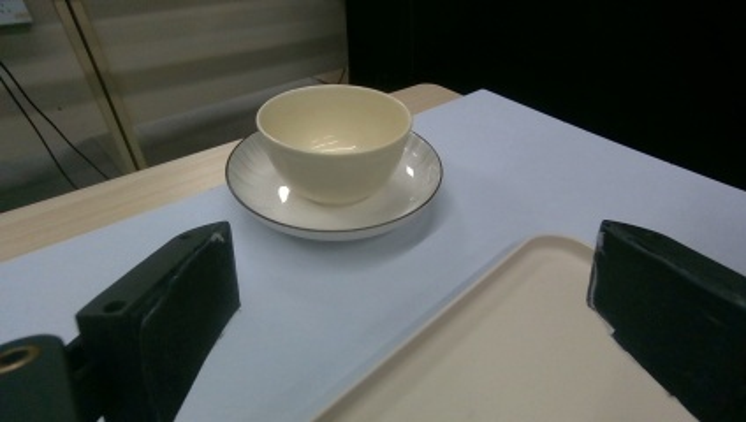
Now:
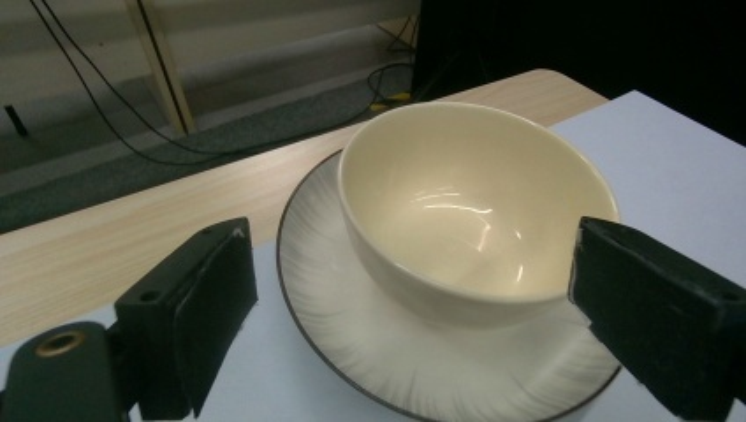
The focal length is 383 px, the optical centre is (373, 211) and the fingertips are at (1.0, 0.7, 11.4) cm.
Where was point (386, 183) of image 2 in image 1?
[292, 136]
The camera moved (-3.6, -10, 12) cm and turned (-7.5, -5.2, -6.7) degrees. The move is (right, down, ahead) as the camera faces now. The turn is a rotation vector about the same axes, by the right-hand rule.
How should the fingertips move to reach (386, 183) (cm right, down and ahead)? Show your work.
In image 1: (292, 136)
Lens distortion: small
Without the rotation = (292, 136) rotated by (7.5, 5.2, 6.7) degrees = (338, 77)
Shift in y = 77 - 183 = -106 px
Pixels from centre = 77 - 211 = -134 px
Depth = (focal length × move down - pixels from centre × move ahead) / shift = (383 × (-10) - (-134) × 12) / (-106) = (-3830 - (-1608)) / (-106) = -2222 / (-106) = 21.0 cm
Right of the camera = (x - centre x) × depth / focal length = (386 - 373) × 21.0 / 383 = 0.7 cm
Down from the camera = (y - centre y) × depth / focal length = (183 - 211) × 21.0 / 383 = -1.5 cm
From the fingertips = (right, down, depth) - fingertips = (0.7, -1.5, 21.0) - (1.0, 0.7, 11.4) = (-0.3, -2.2, 9.6) cm
Is that point where the fingertips would close? no
